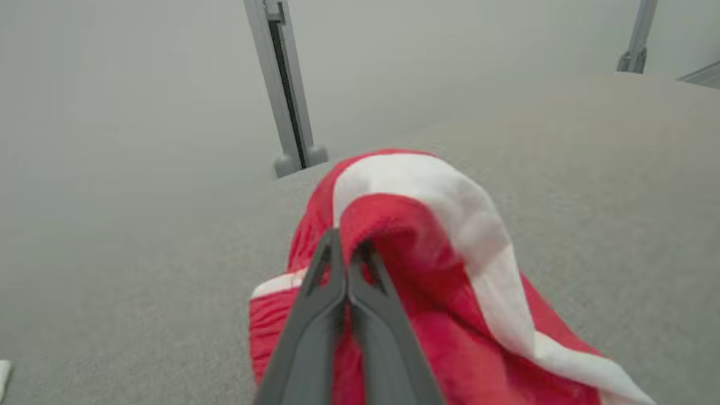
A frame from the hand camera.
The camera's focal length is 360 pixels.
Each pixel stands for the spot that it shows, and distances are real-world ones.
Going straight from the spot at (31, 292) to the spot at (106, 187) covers 14.0 in.
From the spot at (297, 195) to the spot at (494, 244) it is 10.4 in.
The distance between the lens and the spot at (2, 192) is 21.1 in.
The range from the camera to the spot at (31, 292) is 11.9 in.
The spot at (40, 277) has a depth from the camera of 12.6 in.
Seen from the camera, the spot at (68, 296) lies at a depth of 11.3 in.
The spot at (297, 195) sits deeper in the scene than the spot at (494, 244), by 9.4 in.
